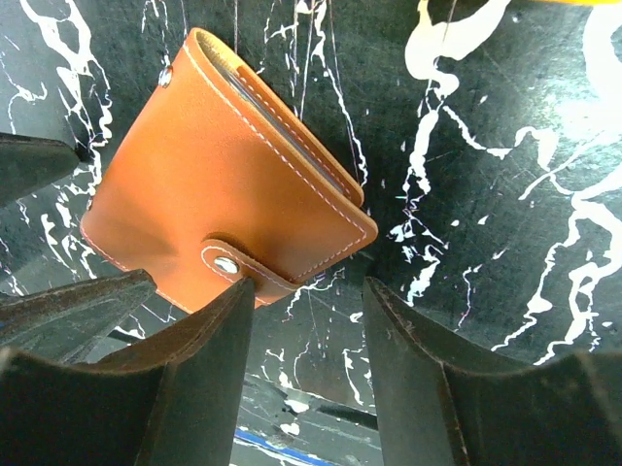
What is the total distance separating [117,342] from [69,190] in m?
0.13

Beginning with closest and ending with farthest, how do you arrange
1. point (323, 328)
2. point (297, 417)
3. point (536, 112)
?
point (536, 112), point (323, 328), point (297, 417)

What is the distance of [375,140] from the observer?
0.12 metres

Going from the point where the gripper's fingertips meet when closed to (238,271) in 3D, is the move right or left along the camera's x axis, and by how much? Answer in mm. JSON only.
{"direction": "left", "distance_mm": 26}

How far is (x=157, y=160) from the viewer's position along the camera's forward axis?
12.6 centimetres

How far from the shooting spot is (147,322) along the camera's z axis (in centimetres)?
22.4

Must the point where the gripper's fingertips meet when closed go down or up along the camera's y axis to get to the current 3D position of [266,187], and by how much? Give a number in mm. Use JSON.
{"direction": "up", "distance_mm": 35}

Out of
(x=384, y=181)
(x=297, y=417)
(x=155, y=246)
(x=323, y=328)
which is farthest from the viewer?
(x=297, y=417)

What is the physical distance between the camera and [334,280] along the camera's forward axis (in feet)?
0.51

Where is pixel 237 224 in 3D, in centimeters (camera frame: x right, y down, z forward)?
(-2.5, -0.4, 13.2)

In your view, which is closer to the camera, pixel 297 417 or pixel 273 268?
pixel 273 268

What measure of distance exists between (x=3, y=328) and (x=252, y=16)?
4.20 inches

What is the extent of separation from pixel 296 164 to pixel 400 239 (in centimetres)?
4.8

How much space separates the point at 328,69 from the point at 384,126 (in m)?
0.02

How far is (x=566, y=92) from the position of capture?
0.307ft

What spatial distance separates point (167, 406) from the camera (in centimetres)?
6.1

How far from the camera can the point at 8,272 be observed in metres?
0.24

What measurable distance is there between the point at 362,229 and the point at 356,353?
8.2 cm

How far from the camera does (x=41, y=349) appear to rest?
4.48 inches

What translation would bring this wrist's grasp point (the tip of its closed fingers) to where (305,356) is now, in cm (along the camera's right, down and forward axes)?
(-0.1, 4.1, 4.3)

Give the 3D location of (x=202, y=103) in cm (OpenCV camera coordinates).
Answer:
(-3.1, -3.8, 10.8)

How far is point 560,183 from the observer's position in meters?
0.11

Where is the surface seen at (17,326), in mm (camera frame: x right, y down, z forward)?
(-77, 24, 99)

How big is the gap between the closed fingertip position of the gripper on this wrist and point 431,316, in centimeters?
5.0

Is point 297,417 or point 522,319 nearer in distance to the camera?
point 522,319

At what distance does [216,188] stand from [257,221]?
0.02 m

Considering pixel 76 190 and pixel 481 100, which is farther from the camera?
pixel 76 190
